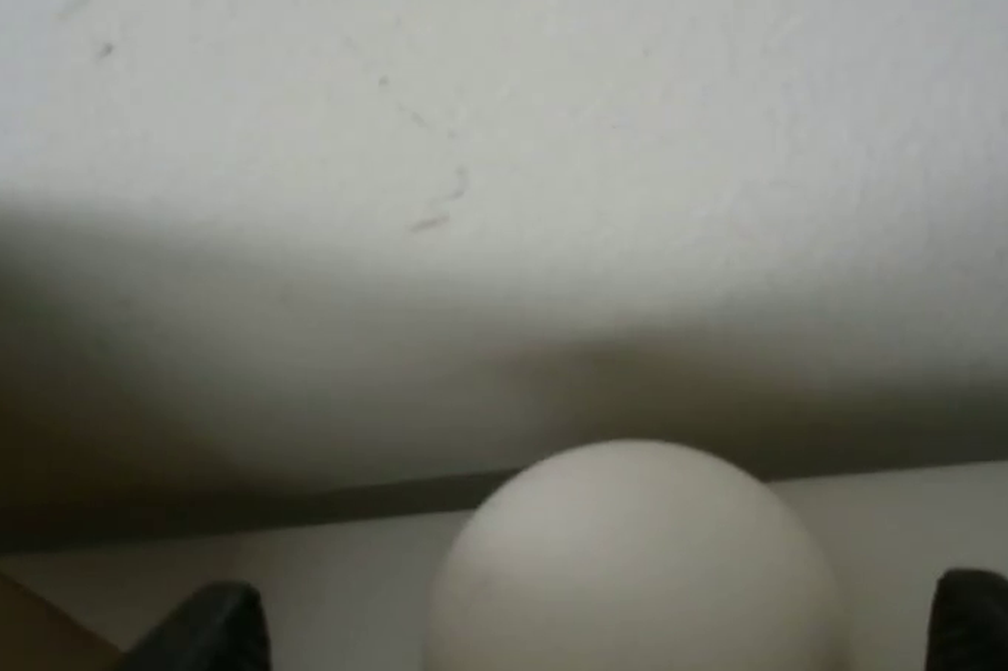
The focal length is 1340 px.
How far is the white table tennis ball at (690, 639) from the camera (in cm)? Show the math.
Actual size ~ 3.7 cm
Endpoints: (426, 639), (844, 639)
Size in pixels = 844 - 426 = 418 px
Depth = focal length * actual size / size in pixels = 1340 * 3.7 / 418 = 11.9 cm
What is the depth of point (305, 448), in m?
0.18
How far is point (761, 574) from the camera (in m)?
0.12
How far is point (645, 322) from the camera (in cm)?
12.9
